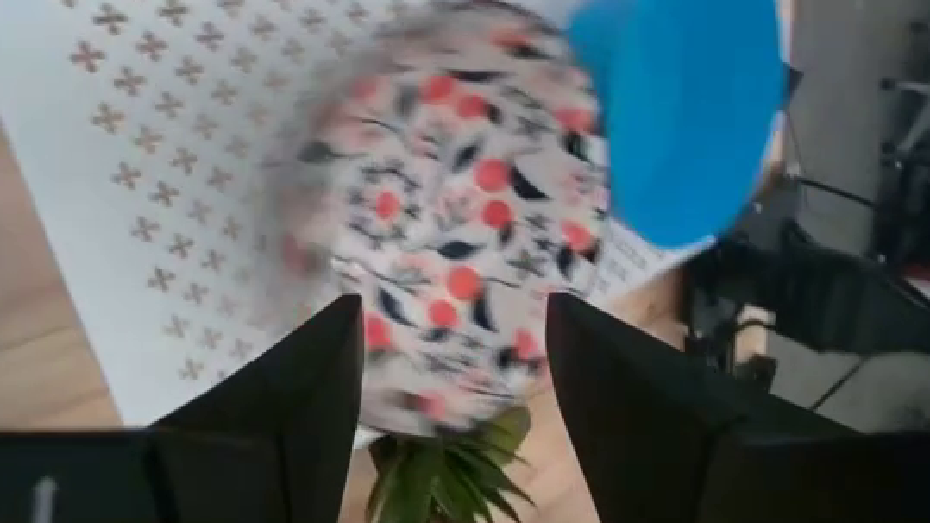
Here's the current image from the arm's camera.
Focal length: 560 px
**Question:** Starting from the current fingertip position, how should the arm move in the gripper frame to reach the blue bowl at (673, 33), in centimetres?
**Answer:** right by 10.4 centimetres, then up by 5.2 centimetres, then forward by 15.9 centimetres

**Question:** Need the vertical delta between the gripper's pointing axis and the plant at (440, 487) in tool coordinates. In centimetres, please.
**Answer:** down by 18.4 centimetres

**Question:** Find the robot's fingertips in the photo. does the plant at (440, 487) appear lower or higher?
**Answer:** lower

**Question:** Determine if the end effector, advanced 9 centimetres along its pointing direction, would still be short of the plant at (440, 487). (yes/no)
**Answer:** yes

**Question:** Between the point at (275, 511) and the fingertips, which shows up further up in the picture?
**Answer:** the fingertips

